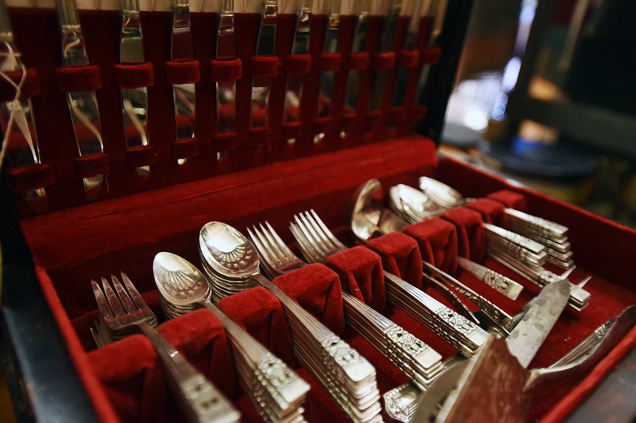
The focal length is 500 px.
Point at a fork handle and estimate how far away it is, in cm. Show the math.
Location: (190, 384)
Endpoints: (139, 324), (224, 420)
Size in pixels = sqrt((224 - 139)^2 + (420 - 324)^2) = 128 px
True size: about 7.1 cm
Distance = focal length * true size / size in pixels = 500 * 7.1 / 128 = 27.7 cm
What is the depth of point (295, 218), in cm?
49.3
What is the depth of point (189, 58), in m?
0.39
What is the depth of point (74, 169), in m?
0.38
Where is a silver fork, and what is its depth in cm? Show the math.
Location: (396, 288)
Endpoints: (291, 223), (480, 345)
Size in pixels = sqrt((480 - 291)^2 + (345 - 223)^2) = 225 px
True size: about 17.7 cm
Distance = focal length * true size / size in pixels = 500 * 17.7 / 225 = 39.3 cm
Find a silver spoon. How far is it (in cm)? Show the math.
Location: (245, 348)
Endpoints: (156, 254), (299, 415)
Size in pixels = sqrt((299 - 156)^2 + (415 - 254)^2) = 215 px
True size: about 13.5 cm
Distance = focal length * true size / size in pixels = 500 * 13.5 / 215 = 31.4 cm
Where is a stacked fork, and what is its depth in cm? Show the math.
Location: (356, 313)
Endpoints: (247, 229), (436, 374)
Size in pixels = sqrt((436 - 247)^2 + (374 - 229)^2) = 238 px
True size: about 17.1 cm
Distance = focal length * true size / size in pixels = 500 * 17.1 / 238 = 35.9 cm
